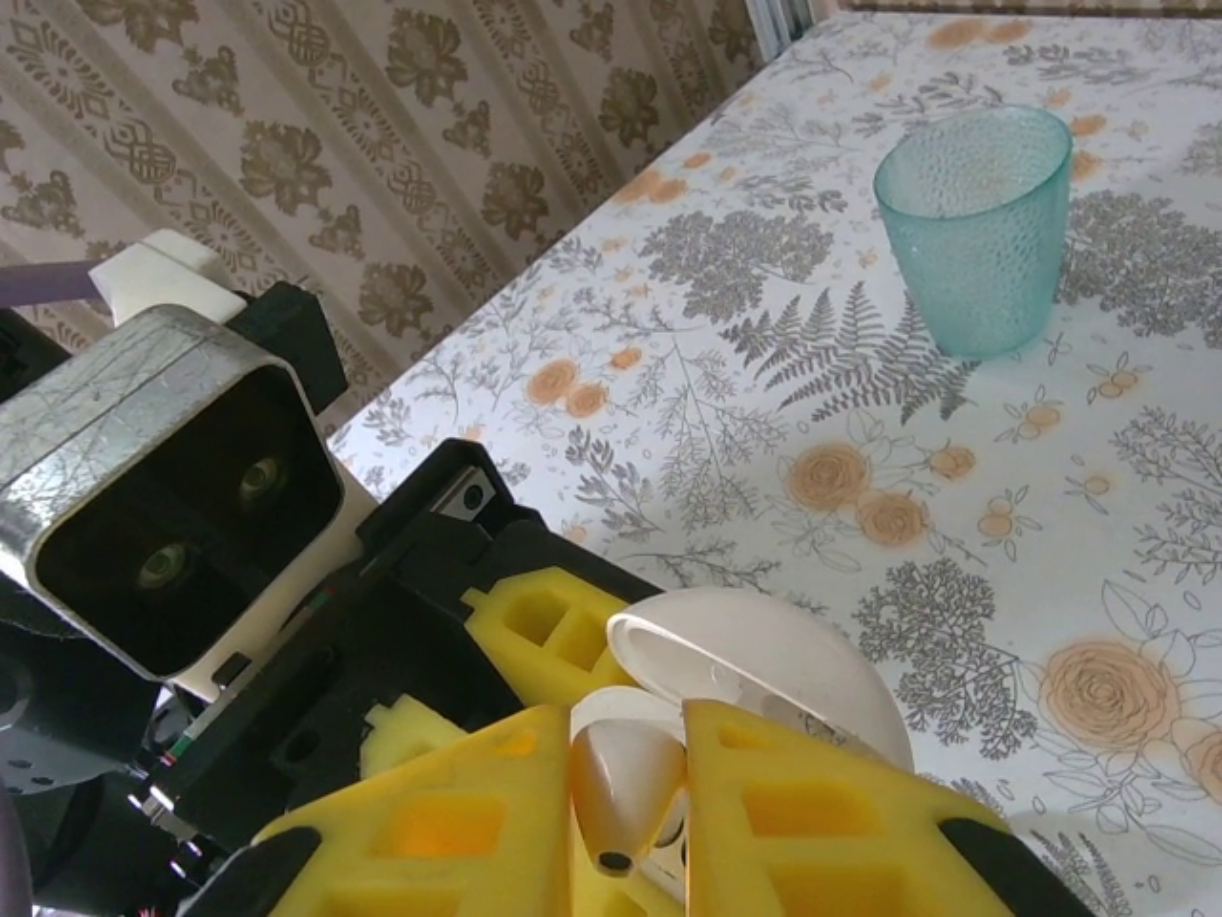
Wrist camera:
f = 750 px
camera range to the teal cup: 33.6 cm
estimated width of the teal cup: 7.0 cm
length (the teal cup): 11.2 cm
